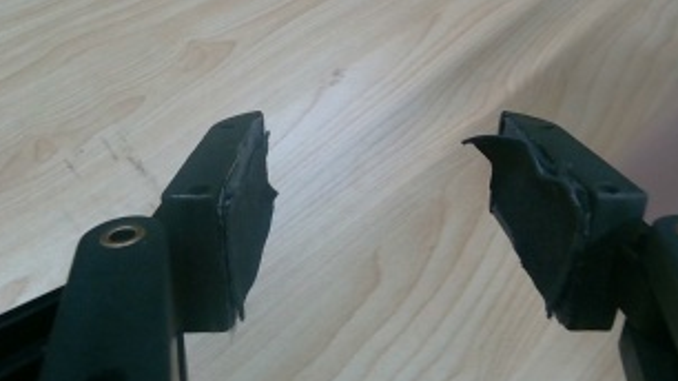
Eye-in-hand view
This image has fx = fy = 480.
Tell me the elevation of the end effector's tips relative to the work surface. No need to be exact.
The drop is 14 centimetres.

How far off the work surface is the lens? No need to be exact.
It's 23 centimetres up.

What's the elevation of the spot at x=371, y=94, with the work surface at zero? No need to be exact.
Its height is 0 centimetres.

